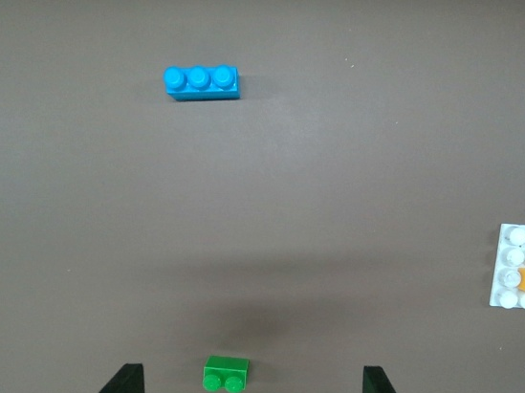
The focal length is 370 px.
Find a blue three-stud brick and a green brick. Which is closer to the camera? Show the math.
Blue three-stud brick: at (197, 83), depth ≈ 47.5 cm
Green brick: at (223, 372), depth ≈ 54.0 cm
Depths: 47.5 < 54.0
Closer to the camera: blue three-stud brick
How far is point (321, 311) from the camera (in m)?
0.57
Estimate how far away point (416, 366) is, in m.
0.58
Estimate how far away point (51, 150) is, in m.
0.54
